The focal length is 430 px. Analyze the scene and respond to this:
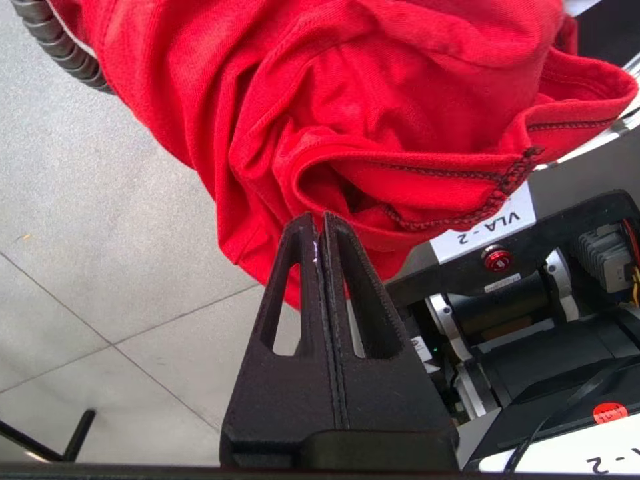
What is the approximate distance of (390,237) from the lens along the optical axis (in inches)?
6.28

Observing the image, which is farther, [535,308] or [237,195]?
[535,308]

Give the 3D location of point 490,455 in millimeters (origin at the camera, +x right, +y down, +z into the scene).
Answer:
(124, 158, 329)

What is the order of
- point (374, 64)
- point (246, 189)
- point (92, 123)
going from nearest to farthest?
point (374, 64) → point (246, 189) → point (92, 123)

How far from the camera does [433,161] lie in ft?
0.443

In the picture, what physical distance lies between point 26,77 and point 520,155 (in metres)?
0.592

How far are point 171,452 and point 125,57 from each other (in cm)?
119.1

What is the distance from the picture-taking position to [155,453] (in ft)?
3.617

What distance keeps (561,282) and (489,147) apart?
18.55 inches

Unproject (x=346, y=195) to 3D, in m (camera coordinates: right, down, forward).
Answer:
(0.009, -0.016, 0.156)

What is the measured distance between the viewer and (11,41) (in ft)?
1.585

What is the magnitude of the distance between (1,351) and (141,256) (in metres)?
0.397

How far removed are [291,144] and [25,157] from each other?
59.6 cm

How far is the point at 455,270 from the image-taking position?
470 mm

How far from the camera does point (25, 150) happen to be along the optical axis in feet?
1.856

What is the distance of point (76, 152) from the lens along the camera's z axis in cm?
57.8

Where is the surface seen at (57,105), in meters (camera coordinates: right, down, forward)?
(-0.344, -0.176, 0.536)

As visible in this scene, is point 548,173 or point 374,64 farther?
point 548,173

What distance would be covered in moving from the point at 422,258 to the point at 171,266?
1.480 feet

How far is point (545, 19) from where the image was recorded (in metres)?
0.136

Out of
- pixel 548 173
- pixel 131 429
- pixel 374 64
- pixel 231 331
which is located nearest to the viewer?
pixel 374 64

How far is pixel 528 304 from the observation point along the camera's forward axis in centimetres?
58.2

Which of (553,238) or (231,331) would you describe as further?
(231,331)
